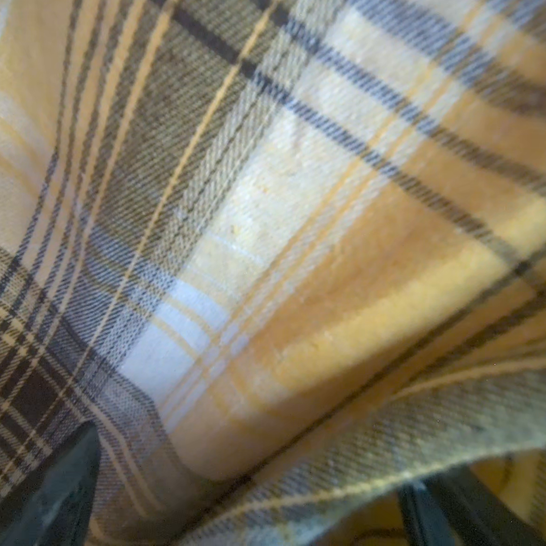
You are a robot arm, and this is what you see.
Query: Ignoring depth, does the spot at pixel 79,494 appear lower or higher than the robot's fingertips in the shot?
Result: lower
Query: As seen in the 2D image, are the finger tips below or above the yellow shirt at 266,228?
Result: below
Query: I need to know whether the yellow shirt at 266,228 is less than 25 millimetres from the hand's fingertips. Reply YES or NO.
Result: NO
